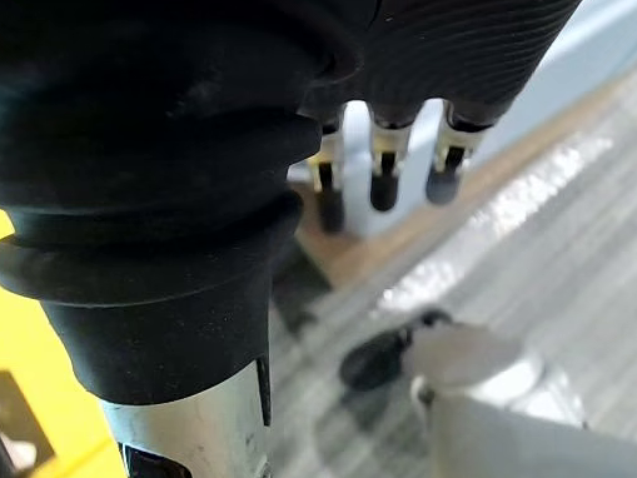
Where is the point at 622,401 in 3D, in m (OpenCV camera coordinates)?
(0.440, 0.235, 0.525)

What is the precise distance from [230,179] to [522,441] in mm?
201

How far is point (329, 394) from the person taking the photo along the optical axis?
0.568 meters

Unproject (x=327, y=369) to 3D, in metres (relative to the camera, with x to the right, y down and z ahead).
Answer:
(0.014, 0.200, 0.576)

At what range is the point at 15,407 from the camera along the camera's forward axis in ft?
1.205

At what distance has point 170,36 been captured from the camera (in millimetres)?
44

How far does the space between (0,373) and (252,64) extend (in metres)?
0.472

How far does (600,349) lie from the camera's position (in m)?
0.547

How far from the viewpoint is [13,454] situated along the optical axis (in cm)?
33.3

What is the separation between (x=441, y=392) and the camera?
0.862ft

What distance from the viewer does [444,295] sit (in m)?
0.584

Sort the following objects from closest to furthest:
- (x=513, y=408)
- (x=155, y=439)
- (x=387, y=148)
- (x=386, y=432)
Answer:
(x=155, y=439)
(x=387, y=148)
(x=513, y=408)
(x=386, y=432)

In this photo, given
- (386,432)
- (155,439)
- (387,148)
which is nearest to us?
(155,439)

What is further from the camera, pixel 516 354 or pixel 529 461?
pixel 516 354

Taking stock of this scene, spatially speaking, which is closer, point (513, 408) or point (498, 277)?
point (513, 408)

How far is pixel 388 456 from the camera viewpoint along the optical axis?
54.0 centimetres

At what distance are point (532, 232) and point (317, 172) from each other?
553 mm

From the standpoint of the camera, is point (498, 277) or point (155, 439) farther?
point (498, 277)

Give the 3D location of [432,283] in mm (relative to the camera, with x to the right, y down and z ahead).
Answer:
(180, 70, 591)

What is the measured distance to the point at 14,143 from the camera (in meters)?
0.045

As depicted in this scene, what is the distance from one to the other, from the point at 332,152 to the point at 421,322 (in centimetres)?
48.9

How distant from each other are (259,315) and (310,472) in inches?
22.55

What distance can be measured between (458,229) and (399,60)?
573 mm
